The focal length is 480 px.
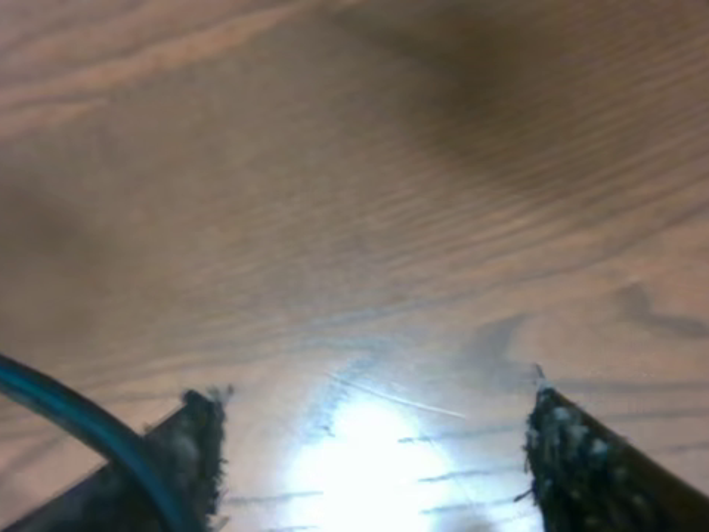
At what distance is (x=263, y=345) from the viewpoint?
26.5cm

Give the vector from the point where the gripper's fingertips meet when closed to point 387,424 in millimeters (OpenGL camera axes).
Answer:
(16, -50, -159)

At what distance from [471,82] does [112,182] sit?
0.209 m

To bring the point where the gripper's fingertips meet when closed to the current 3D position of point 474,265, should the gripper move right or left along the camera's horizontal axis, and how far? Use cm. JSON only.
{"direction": "right", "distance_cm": 5.9}

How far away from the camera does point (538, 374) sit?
9.37 inches

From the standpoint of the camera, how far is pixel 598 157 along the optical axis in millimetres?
229

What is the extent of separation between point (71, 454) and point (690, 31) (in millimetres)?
405

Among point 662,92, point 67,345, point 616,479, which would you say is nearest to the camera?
point 616,479

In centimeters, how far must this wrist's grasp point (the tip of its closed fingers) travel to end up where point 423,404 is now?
16.3

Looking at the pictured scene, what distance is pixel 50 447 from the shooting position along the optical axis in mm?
294

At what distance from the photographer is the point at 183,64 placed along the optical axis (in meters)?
0.270

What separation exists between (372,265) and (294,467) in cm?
12.0

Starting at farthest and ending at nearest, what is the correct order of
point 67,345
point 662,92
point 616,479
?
point 67,345
point 662,92
point 616,479

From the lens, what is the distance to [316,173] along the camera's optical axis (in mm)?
257

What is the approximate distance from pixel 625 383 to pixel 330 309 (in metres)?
0.152

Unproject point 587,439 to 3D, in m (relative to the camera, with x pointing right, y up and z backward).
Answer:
(0.035, -0.026, -0.072)

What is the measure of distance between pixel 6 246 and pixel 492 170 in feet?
0.951

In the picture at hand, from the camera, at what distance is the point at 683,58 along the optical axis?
0.221 metres

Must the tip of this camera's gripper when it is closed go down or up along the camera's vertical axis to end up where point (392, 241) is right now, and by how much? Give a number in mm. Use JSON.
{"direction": "up", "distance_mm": 47}

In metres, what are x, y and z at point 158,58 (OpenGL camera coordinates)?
(-0.111, 0.118, -0.273)

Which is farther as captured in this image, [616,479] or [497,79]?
[497,79]

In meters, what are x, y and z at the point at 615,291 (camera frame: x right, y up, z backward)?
(0.127, -0.013, -0.230)

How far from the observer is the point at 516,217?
0.780 feet

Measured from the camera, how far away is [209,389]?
273mm

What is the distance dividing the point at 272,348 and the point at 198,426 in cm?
18.3

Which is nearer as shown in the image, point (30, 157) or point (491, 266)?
point (491, 266)
